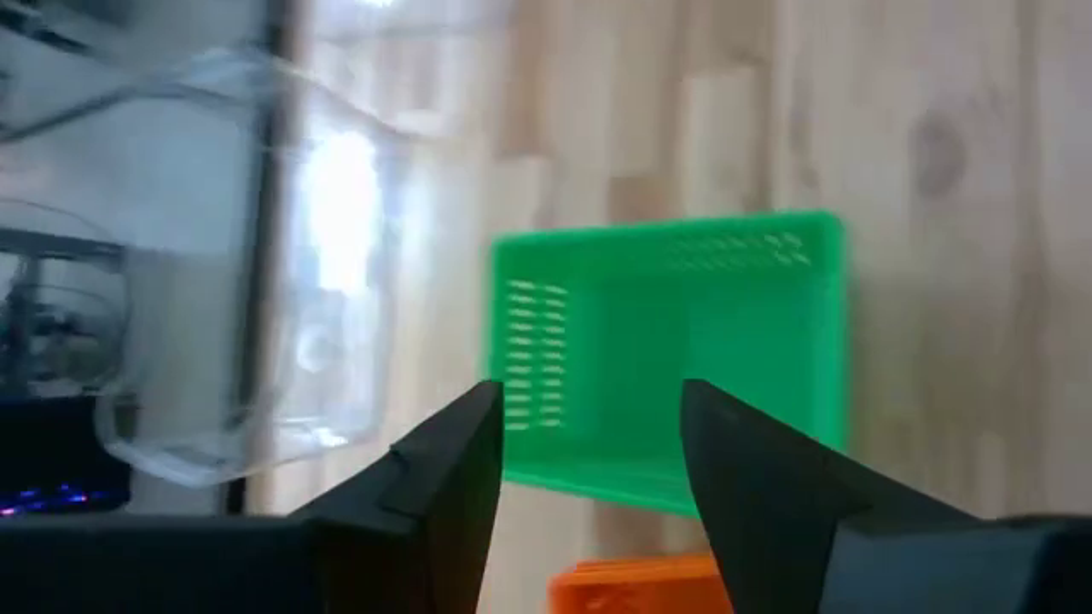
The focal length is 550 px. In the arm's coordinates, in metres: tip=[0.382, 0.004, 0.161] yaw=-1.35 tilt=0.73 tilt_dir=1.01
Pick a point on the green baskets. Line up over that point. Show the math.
Green baskets: at (683, 348)
Spot straight below the gripper: (782, 394)
Error right in the image ~ -0.048 m
Error up in the image ~ 0.024 m
Image right, in the arm's axes = (cos(yaw), sin(yaw)) = (cos(-1.35), sin(-1.35)) = (0.219, -0.976)
Image up, in the arm's axes = (-sin(yaw), cos(yaw)) = (0.976, 0.219)
Move = error right * image right + error up * image up = -0.048 * (0.219, -0.976) + 0.024 * (0.976, 0.219) = (0.013, 0.052) m
New position = tip + move = (0.382, 0.004) + (0.013, 0.052) = (0.395, 0.056) m
Distance to move = sqrt(0.013**2 + 0.052**2) = 0.054 m
Lined up to begin with (within 0.02 m)? 0.054 >= 0.02, so no
